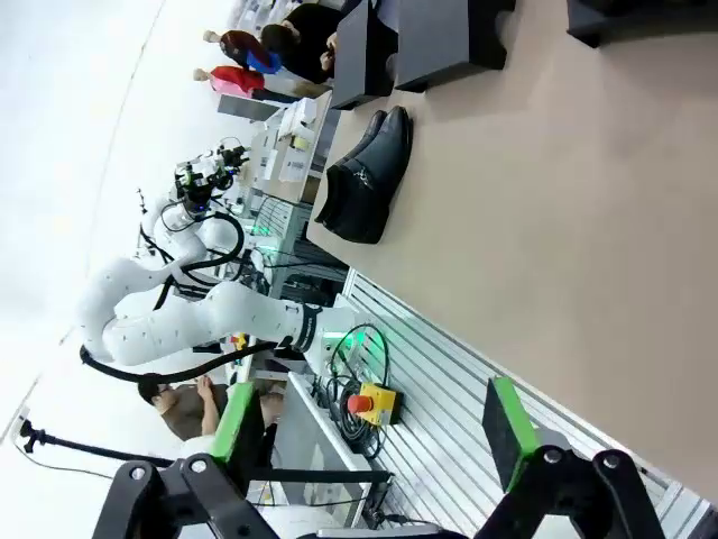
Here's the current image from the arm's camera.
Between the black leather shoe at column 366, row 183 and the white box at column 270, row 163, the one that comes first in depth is the black leather shoe.
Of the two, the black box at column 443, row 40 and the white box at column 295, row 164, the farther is the white box.
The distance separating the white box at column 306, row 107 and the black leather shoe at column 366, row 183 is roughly 1.560 m.
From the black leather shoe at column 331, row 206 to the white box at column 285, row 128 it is 1.828 m.
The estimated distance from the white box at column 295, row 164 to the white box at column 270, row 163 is 0.680 m.
